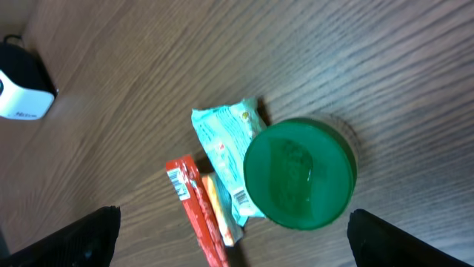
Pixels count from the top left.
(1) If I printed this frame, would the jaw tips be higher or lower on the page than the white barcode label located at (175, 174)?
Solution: In the frame, the jaw tips appear lower than the white barcode label located at (175, 174).
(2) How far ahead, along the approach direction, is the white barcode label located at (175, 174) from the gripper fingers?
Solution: 136 millimeters.
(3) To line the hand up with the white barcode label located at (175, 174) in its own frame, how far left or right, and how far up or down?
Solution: The in-plane displacement from the gripper axis to the white barcode label located at (175, 174) amounts to 62 millimeters left and 71 millimeters down.
